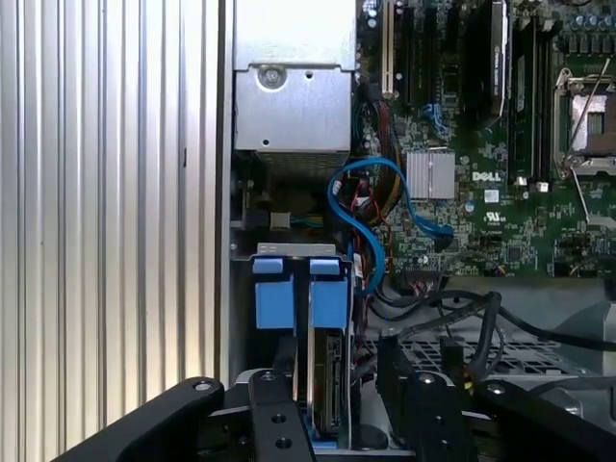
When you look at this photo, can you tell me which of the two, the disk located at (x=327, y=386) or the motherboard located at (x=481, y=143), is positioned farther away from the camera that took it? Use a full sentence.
Between the disk located at (x=327, y=386) and the motherboard located at (x=481, y=143), the one lying at greater depth is the motherboard.
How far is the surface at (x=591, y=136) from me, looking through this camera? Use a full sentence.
The camera is separated from the surface at (x=591, y=136) by 348 mm.
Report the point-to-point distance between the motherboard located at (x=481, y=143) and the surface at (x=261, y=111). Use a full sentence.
The estimated distance from the surface at (x=261, y=111) to the motherboard located at (x=481, y=143) is 236 mm.
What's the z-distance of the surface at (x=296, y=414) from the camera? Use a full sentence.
The range from the camera to the surface at (x=296, y=414) is 84 mm.
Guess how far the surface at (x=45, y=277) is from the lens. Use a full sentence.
In camera coordinates, the surface at (x=45, y=277) has a depth of 368 mm.
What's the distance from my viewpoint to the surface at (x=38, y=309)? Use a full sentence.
The range from the camera to the surface at (x=38, y=309) is 368 mm.
